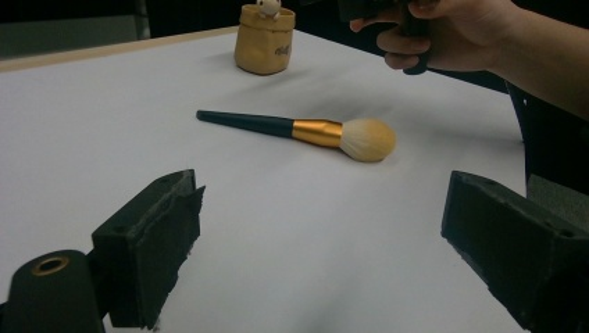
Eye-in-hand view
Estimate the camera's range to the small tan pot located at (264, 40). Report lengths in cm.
39.1 centimetres
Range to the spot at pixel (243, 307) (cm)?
16.1 centimetres
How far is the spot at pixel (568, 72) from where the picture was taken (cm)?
29.2 centimetres
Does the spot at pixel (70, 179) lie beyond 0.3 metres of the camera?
no
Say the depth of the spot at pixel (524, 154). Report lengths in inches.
14.3 inches
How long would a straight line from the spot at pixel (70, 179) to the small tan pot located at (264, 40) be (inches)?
10.9 inches
